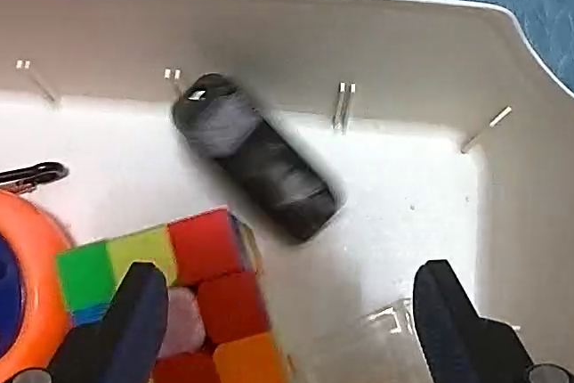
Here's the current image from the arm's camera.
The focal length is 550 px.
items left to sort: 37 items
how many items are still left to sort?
37 items left

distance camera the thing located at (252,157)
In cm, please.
17.5 cm, roughly.

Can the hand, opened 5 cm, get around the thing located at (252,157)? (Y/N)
Y.

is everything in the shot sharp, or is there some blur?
there's some blur, most obviously on the dark elongated object near the top.

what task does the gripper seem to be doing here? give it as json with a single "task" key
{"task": "picking or sorting objects in a bin"}

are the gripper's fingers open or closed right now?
they're open, with a wide gap between them.

